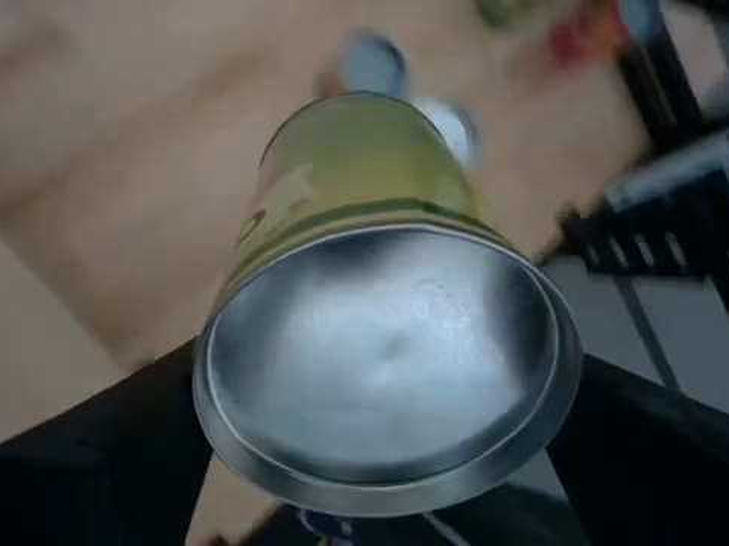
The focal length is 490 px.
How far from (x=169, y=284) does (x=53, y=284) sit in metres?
0.08

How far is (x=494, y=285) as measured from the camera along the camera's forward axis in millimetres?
88

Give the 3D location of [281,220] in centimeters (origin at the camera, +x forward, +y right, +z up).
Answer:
(8.3, -1.4, 0.9)

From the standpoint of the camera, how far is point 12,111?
1.123ft

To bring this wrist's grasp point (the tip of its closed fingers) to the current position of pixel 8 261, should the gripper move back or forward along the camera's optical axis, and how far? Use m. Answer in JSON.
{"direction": "forward", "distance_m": 0.117}

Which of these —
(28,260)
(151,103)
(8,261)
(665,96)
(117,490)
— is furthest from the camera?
(665,96)

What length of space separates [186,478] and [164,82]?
0.38 meters

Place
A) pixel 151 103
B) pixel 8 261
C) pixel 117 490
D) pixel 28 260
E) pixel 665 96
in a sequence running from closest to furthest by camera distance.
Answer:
1. pixel 117 490
2. pixel 8 261
3. pixel 28 260
4. pixel 151 103
5. pixel 665 96

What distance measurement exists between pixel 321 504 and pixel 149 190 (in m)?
0.35

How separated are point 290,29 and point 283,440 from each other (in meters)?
0.42

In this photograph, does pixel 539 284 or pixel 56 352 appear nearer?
pixel 539 284

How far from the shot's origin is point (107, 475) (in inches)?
2.23

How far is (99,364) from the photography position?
246 millimetres

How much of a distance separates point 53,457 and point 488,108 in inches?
21.39

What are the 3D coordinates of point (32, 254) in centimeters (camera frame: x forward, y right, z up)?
(35.1, -24.7, 1.4)

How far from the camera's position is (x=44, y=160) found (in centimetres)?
35.3

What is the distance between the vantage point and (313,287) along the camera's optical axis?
0.289 ft

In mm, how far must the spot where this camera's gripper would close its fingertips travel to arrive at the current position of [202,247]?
331

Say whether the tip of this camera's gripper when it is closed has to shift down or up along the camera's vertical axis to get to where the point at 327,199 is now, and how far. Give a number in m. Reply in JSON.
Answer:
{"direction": "up", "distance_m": 0.032}

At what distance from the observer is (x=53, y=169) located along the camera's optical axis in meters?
0.35

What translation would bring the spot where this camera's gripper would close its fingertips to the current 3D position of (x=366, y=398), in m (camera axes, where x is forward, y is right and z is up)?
(-0.015, -0.004, -0.004)

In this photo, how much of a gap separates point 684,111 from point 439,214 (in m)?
0.74

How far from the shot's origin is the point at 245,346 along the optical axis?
0.09m

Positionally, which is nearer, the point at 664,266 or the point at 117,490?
the point at 117,490

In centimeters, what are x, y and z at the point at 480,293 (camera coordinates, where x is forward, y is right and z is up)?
(8.9, 2.1, -0.4)

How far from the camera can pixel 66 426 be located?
0.200 feet

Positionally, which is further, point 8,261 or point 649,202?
point 649,202
